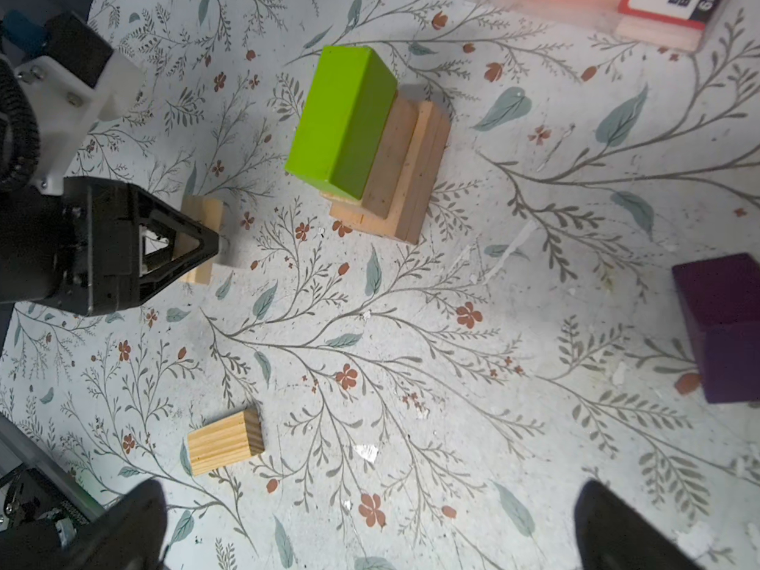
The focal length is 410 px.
<question>From this camera angle, which side of the dark purple block seen at column 740, row 317 should you search to find the lime green block seen at column 353, row 85: right or left?</question>
<answer>left</answer>
<question>If someone wrongly assumed the dark purple block seen at column 740, row 317 and the tan block seen at column 228, row 441 were equally far from the camera, would they underestimate or overestimate how big the tan block seen at column 228, row 441 is compared with the dark purple block seen at column 740, row 317?</question>
<answer>underestimate</answer>
<question>If the tan block seen at column 228, row 441 slid a bit leftward in the camera's view, would the room between it and the gripper become smaller or larger?</question>
<answer>larger</answer>
<question>With the picture turned half a revolution, where would the tan block seen at column 228, row 441 lie relative to the gripper, right or left?</question>
<answer>right</answer>
<question>With y measured upward from the image's bottom edge, is the y of the lime green block seen at column 353, row 85 less than the y of the dark purple block seen at column 740, row 317?</question>
<answer>no</answer>
<question>If a wipe transition reveals the image starting from the left edge, is the gripper revealed before or after the dark purple block seen at column 740, row 317?</question>
<answer>before</answer>
